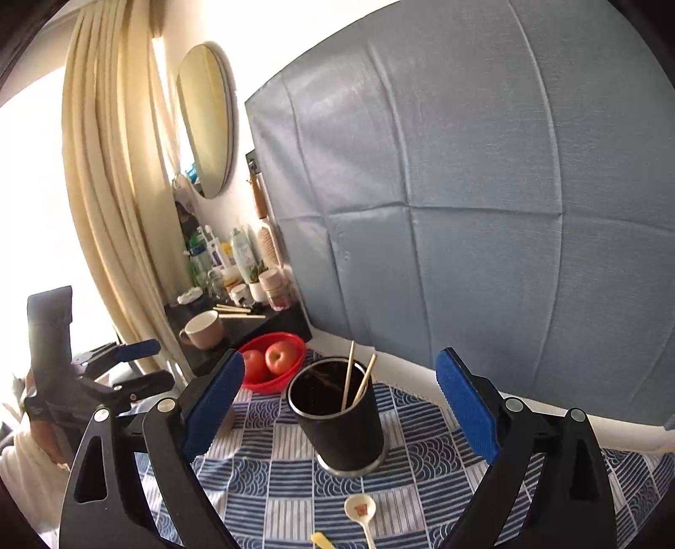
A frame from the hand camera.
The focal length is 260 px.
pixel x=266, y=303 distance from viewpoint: 73.4 centimeters
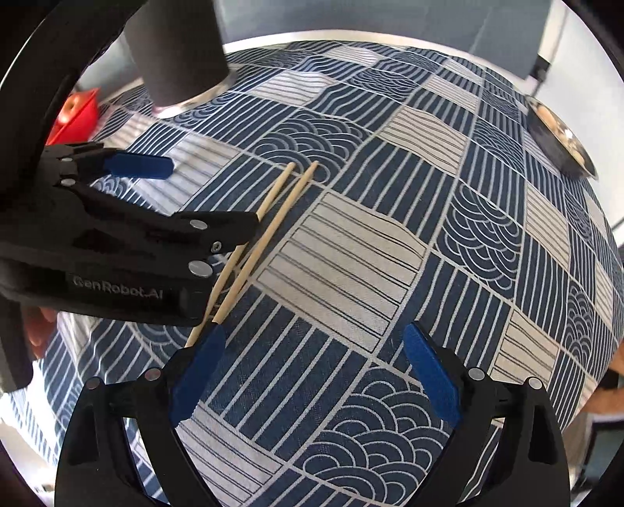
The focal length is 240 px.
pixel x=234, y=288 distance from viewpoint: 12.7 centimeters
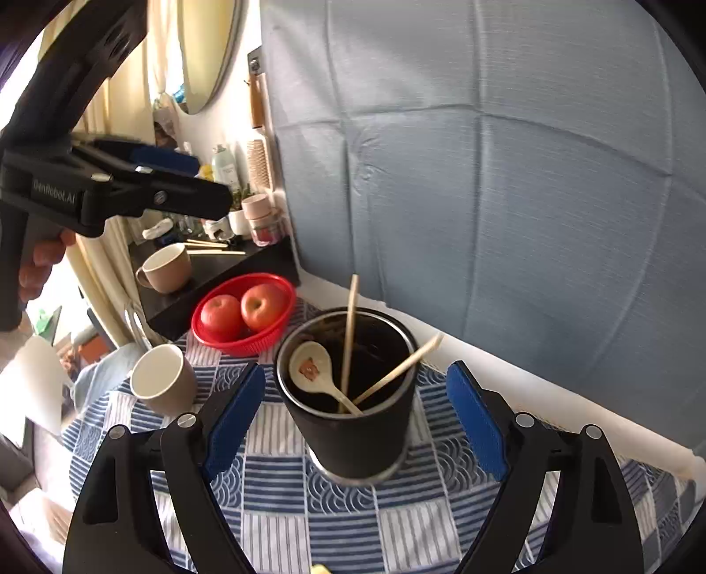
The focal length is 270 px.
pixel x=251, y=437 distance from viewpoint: 29.1 centimeters
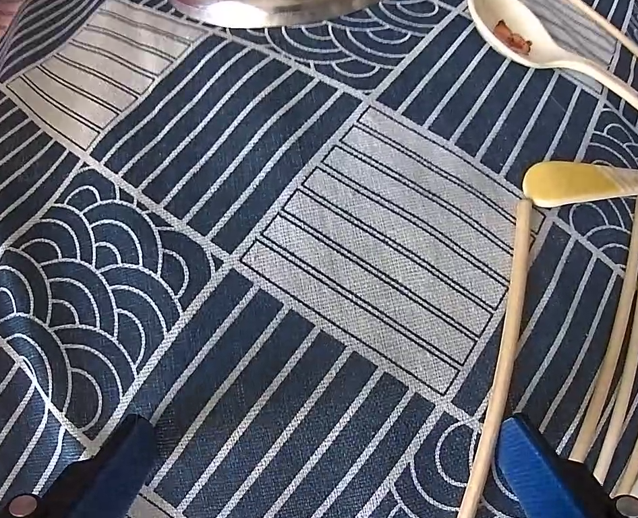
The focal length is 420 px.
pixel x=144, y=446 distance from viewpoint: 9.8 centimeters
